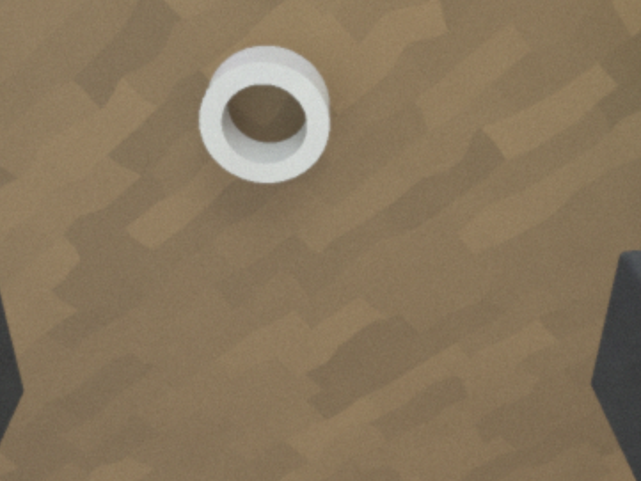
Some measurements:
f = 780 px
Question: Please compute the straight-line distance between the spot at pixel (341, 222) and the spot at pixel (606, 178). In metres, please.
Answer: About 0.110 metres, straight-line.

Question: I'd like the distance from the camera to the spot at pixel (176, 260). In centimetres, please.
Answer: 34.1 centimetres from the camera.

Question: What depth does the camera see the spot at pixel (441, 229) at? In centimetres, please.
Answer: Approximately 33.0 centimetres.

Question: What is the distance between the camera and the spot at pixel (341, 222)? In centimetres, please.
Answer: I'd say 32.9 centimetres.

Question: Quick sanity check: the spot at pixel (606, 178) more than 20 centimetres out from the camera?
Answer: yes

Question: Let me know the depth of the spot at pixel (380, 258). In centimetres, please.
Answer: 33.8 centimetres.

